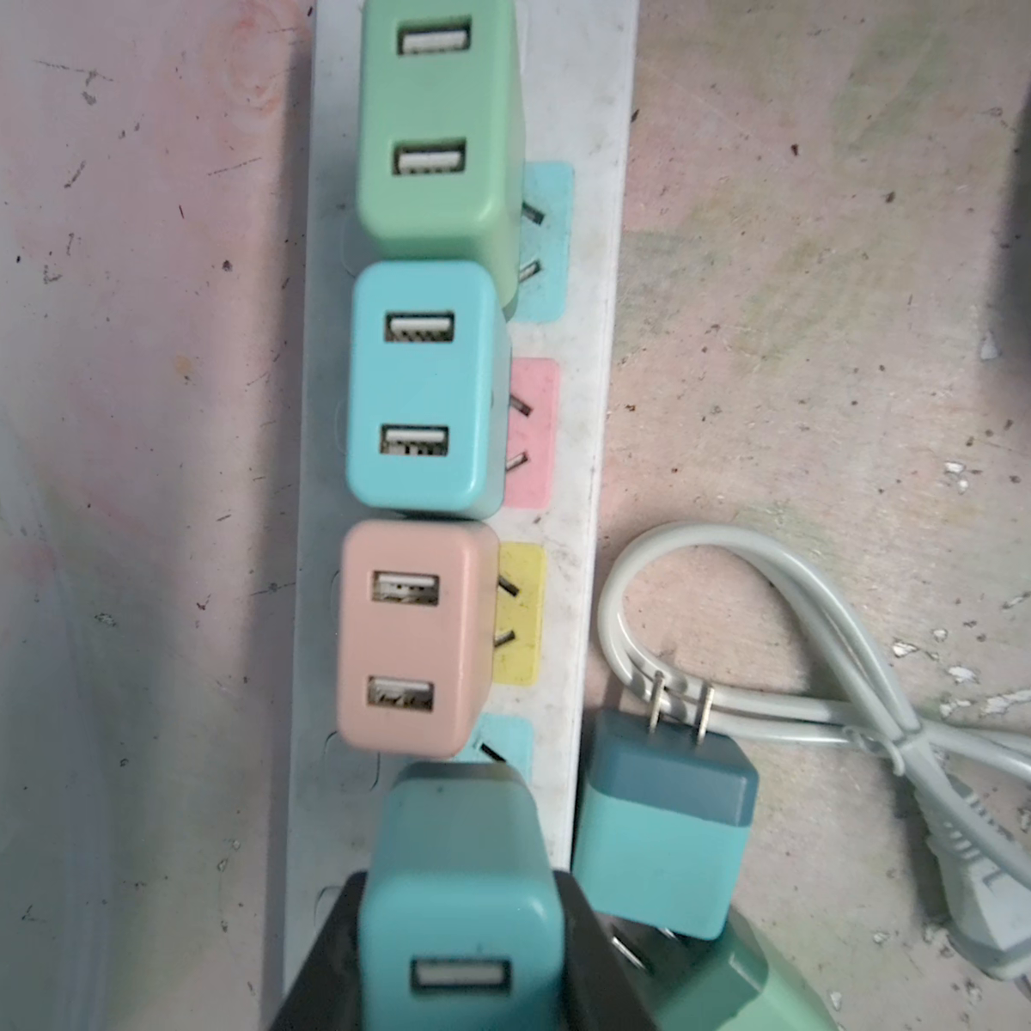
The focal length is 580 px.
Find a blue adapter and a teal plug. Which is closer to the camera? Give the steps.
Blue adapter: pixel (430, 331), depth: about 10.2 cm
Teal plug: pixel (458, 914), depth: about 7.2 cm
Comparison: 7.2 < 10.2
Closer to the camera: teal plug
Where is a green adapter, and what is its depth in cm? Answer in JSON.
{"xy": [441, 101], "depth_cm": 9.5}
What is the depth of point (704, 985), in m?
0.151
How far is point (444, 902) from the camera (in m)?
0.072
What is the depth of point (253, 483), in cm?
18.9
